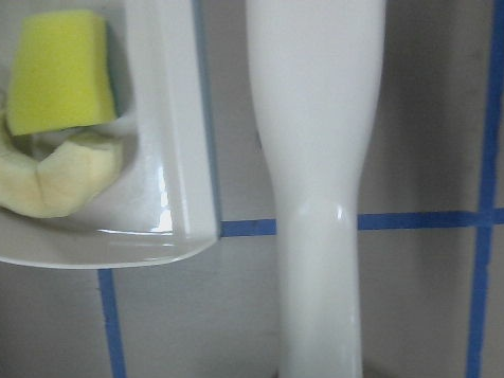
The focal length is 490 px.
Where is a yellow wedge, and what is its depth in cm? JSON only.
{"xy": [59, 75], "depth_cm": 25.9}
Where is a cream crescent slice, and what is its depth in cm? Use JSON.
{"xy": [31, 169], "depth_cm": 27.1}
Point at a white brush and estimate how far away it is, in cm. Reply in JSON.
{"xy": [318, 211], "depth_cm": 13.8}
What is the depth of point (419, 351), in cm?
32.4
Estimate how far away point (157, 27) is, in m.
0.26
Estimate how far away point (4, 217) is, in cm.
29.2
